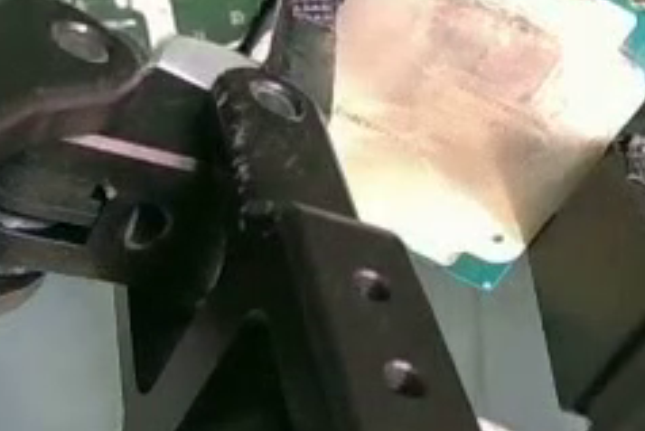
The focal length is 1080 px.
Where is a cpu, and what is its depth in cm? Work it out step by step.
Location: (486, 85)
Endpoints: (334, 15), (594, 162)
Apparent size = sqrt((594 - 334)^2 + (162 - 15)^2) = 299 px
True size ≈ 4.1 cm
Distance = focal length * true size / apparent size = 1080 * 4.1 / 299 = 14.8 cm
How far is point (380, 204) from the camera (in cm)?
15.4
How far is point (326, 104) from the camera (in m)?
0.128
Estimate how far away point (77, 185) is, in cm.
10.2
